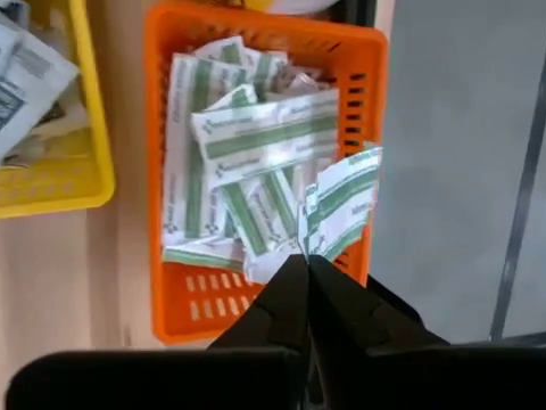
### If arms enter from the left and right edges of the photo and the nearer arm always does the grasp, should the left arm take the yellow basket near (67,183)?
yes

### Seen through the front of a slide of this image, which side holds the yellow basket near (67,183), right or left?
left

